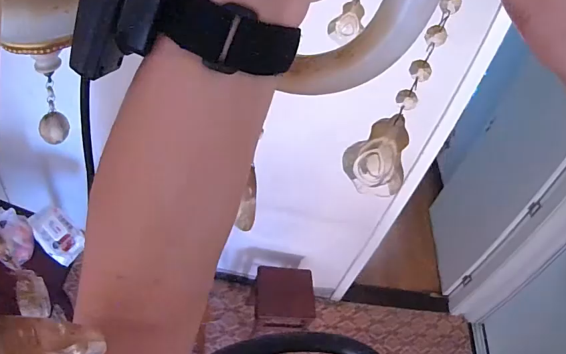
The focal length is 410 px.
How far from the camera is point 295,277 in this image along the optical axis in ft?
7.268

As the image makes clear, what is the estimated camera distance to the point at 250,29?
15.8 centimetres

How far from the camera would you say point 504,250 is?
2.625 m

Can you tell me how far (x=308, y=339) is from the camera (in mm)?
637

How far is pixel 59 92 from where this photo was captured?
0.428m

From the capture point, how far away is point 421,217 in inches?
141.04
